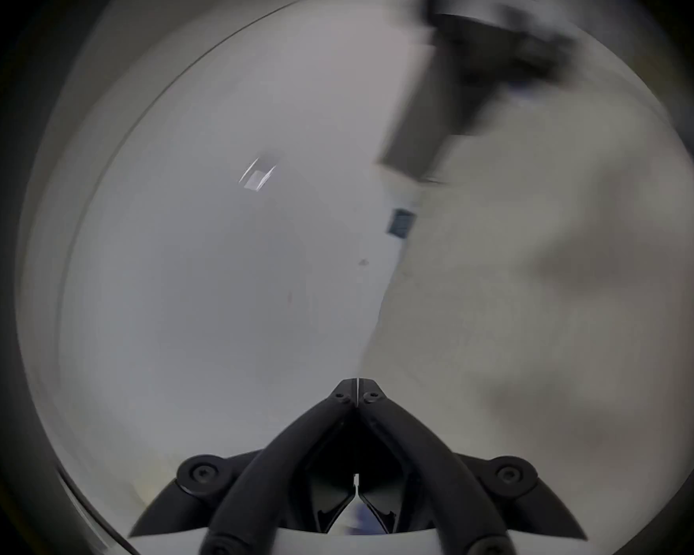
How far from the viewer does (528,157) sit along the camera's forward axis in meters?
0.343

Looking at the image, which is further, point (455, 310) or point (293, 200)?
point (293, 200)

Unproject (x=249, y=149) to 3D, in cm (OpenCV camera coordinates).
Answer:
(-62.4, -81.2, 119.0)

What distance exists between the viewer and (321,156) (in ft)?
4.053

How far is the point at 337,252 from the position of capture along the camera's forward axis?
119.2 cm

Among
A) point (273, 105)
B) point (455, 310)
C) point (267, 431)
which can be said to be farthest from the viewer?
point (273, 105)

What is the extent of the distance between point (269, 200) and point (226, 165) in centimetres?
41.9

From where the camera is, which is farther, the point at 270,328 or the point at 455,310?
the point at 270,328

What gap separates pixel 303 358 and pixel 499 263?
3.338 feet

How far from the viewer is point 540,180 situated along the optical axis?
0.990ft

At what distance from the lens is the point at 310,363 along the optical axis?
3.660 feet

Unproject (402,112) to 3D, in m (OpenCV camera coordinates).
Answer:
(0.222, -0.695, 0.752)

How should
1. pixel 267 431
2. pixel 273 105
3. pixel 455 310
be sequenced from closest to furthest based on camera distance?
pixel 455 310 < pixel 267 431 < pixel 273 105

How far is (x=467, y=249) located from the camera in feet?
1.684

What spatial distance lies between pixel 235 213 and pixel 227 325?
621mm

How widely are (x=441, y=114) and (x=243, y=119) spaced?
1291mm

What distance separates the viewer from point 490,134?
0.502 meters

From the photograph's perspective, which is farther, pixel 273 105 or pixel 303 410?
pixel 273 105

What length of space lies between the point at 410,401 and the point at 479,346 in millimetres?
216

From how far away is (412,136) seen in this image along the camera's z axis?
868 millimetres

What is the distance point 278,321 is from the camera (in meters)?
1.117

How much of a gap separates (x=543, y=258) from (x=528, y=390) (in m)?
0.210

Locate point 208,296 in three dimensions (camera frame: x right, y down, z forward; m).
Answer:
(-0.761, 0.100, 1.077)
